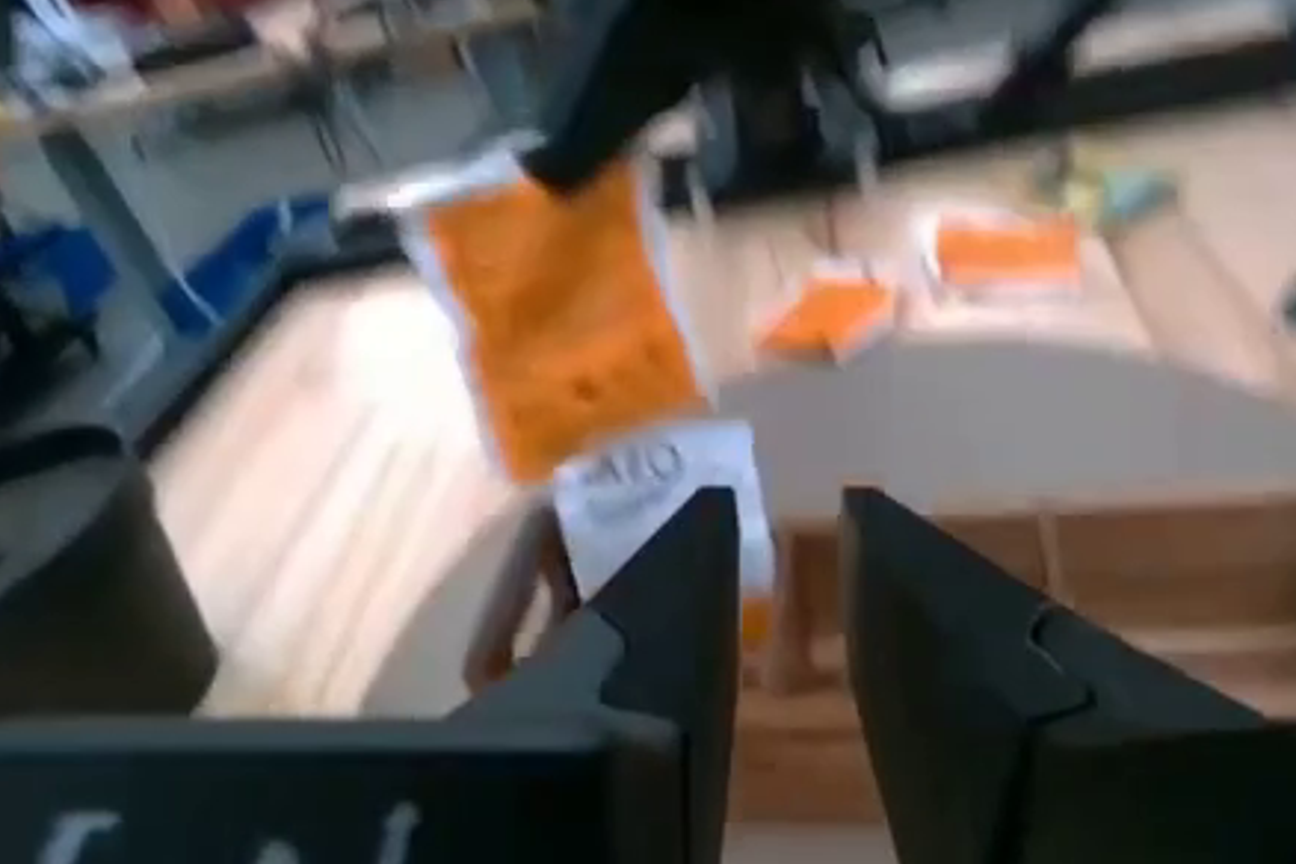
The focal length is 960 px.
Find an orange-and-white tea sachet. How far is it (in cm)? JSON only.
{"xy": [540, 261], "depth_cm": 22.7}
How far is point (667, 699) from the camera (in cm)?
6.2
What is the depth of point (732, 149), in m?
0.63
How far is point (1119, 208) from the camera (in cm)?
50.4
